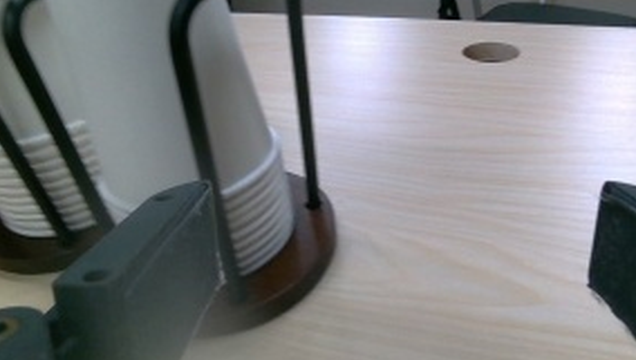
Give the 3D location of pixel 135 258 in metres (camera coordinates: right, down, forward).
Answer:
(-0.026, 0.011, 0.072)

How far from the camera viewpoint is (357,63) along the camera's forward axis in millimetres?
422

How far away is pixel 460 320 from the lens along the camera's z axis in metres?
0.191

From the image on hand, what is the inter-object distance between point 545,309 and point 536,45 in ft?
0.983

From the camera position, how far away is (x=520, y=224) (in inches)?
9.12

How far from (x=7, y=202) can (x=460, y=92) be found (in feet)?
0.937

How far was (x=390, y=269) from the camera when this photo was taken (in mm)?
220

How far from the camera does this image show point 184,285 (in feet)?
0.280

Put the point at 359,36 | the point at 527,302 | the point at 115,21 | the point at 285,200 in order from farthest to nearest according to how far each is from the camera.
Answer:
the point at 359,36 > the point at 285,200 > the point at 527,302 > the point at 115,21

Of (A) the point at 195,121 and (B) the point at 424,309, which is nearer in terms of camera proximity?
(A) the point at 195,121

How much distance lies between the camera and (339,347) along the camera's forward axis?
189mm

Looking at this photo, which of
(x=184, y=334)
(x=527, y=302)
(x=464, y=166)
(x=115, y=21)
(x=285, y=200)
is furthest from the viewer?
(x=464, y=166)

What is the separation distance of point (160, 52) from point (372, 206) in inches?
5.42

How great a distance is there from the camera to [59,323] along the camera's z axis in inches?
2.67

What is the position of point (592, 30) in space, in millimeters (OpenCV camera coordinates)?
(258, -141, 432)

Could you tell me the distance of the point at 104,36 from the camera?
0.511 ft

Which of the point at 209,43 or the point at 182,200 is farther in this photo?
the point at 209,43

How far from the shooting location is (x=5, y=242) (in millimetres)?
256

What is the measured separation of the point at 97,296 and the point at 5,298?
21.0 cm

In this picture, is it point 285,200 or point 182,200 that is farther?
point 285,200

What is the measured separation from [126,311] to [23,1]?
0.153 m

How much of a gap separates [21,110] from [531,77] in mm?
331

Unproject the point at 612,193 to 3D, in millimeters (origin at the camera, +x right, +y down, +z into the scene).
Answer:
(56, 3, 87)
